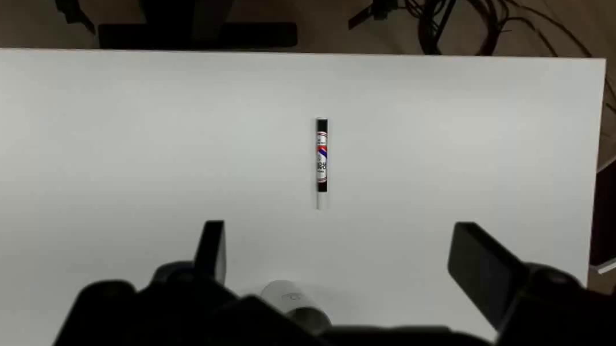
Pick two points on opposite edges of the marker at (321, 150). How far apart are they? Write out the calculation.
Physical size ≈ 14.5 cm
Opposite edges: (321, 119), (321, 209)
Apparent size = 209 - 119 = 90 px
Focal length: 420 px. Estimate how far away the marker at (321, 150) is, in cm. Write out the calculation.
Depth = focal length * physical size / apparent size = 420 * 14.5 / 90 = 67.7 cm
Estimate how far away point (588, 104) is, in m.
0.766
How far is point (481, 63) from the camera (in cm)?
71.3
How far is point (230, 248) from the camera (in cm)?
66.6
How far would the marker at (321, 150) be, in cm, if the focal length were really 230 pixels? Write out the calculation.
Depth = focal length * physical size / apparent size = 230 * 14.5 / 90 = 37.1 cm
